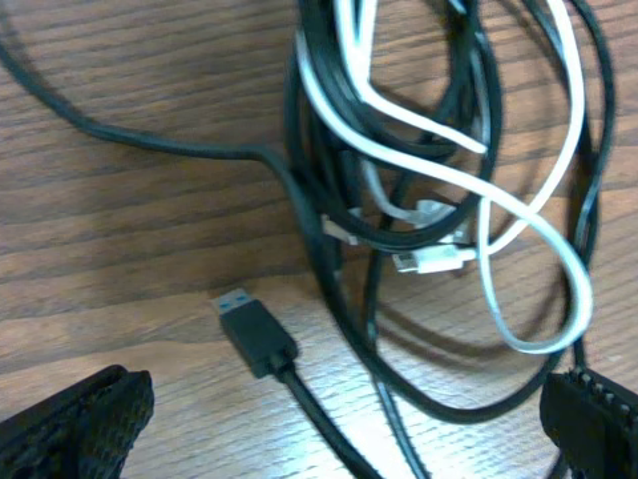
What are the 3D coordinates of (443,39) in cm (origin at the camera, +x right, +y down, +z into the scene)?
(5.0, -8.0, 16.8)

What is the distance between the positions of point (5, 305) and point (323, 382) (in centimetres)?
11.1

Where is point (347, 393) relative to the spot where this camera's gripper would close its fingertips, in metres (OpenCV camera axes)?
(0.005, 0.022, 0.061)

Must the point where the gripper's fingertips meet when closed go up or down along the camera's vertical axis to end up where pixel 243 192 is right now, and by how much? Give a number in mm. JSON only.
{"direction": "up", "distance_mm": 51}

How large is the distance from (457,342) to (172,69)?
0.15 metres

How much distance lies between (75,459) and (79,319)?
0.09 meters

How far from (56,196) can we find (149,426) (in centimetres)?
8.6

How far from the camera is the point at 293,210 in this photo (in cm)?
15.7

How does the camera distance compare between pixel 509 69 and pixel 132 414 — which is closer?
pixel 132 414

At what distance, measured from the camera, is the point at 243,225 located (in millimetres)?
159

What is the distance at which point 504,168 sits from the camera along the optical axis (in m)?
0.17

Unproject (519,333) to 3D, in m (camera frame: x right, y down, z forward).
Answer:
(0.078, 0.036, 0.161)

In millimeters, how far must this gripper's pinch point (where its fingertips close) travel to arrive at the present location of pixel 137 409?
45

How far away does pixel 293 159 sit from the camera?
157mm

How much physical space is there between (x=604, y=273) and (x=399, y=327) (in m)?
0.09

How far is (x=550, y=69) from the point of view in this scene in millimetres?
170

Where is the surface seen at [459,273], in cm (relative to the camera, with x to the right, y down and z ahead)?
(5.4, 1.3, 16.2)

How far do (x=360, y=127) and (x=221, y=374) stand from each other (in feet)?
0.33

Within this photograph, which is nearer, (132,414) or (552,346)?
(132,414)

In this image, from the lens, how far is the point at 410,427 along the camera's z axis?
157 millimetres

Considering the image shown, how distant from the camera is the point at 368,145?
10.7 centimetres

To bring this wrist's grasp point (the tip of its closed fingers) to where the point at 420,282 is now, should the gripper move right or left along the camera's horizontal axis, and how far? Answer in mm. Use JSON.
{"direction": "right", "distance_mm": 32}

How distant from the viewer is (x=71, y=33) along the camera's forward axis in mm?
160

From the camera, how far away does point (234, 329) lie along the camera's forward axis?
133 mm
